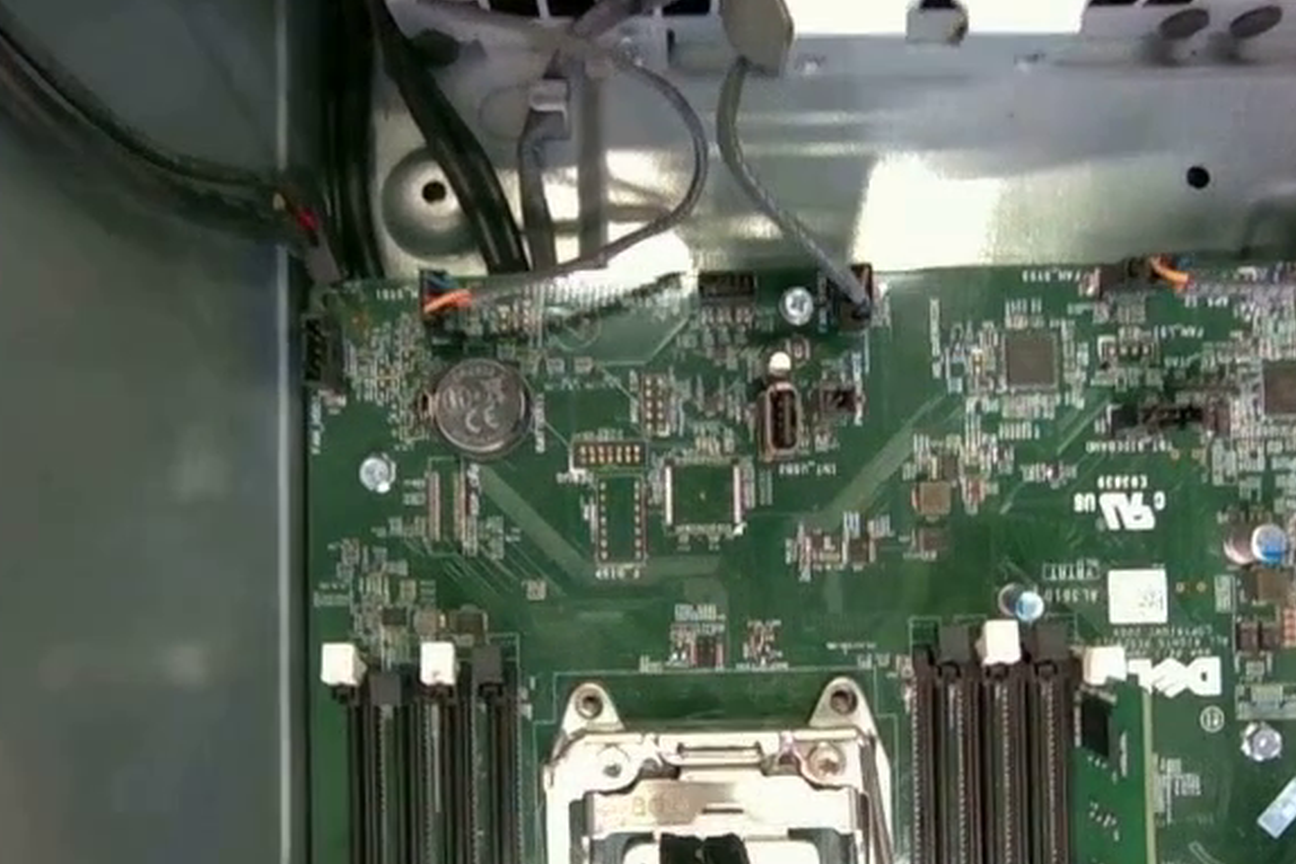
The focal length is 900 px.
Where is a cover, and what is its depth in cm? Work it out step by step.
Location: (710, 779)
Endpoints: (545, 828), (891, 822)
Apparent span = sqrt((891 - 545)^2 + (828 - 822)^2) = 346 px
Physical span ≈ 7.5 cm
Depth = focal length * physical span / apparent span = 900 * 7.5 / 346 = 19.5 cm
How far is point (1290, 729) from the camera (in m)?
0.196
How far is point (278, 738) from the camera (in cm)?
19.0
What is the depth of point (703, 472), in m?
0.199
